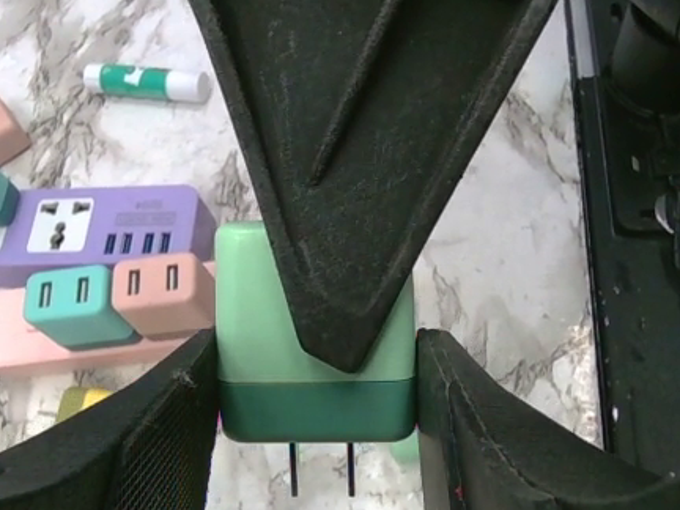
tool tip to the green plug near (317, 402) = 1.7 cm.
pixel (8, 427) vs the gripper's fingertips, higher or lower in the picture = Lower.
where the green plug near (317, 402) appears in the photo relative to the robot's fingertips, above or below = Below.
